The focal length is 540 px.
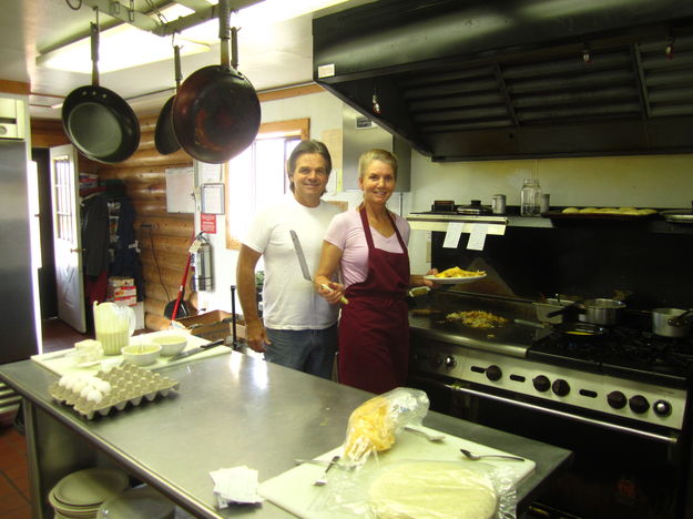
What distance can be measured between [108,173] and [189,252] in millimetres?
2189

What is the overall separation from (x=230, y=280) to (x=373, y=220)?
2720 mm

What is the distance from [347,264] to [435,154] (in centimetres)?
110

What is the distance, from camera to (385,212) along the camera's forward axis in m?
2.46

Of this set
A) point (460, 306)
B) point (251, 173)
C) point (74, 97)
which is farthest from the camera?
point (251, 173)

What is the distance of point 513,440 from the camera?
4.52ft

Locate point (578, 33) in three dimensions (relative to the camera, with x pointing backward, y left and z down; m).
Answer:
(-1.76, -0.75, -0.73)

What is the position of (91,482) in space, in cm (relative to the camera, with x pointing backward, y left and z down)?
(-182, 85, 75)

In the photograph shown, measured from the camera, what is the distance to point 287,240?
2.40m

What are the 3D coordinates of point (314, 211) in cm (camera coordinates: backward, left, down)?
(-249, 15, -22)

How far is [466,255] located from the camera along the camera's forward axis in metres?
3.06

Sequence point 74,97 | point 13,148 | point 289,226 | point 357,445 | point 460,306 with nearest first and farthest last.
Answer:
point 357,445
point 74,97
point 289,226
point 460,306
point 13,148

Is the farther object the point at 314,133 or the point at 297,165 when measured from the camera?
the point at 314,133

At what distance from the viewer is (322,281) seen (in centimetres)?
222

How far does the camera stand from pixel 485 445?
134 centimetres

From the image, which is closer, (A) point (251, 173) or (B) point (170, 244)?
(A) point (251, 173)

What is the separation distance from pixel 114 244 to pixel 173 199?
1141 millimetres

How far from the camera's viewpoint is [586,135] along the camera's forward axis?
255 cm

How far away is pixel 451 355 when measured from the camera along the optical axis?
7.95ft

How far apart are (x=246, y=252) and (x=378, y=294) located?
2.07 feet

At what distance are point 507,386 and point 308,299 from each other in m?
0.92

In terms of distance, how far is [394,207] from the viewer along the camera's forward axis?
3.44 m

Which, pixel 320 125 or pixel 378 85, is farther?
pixel 320 125
